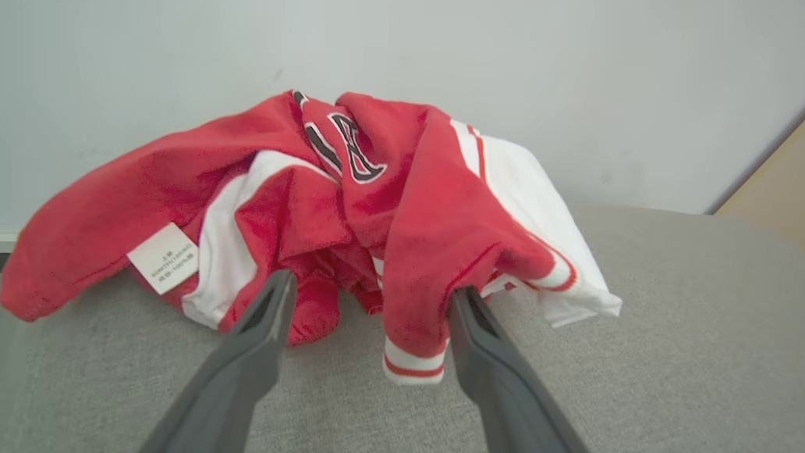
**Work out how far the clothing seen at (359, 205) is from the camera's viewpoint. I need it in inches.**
About 6.2in.

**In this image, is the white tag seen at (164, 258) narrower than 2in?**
Yep

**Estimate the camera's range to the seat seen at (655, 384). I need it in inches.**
It's roughly 8.3in from the lens.

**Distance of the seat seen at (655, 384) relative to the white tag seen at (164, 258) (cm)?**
It comes to 27.0cm.

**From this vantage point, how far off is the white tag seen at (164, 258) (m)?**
0.174m or so.

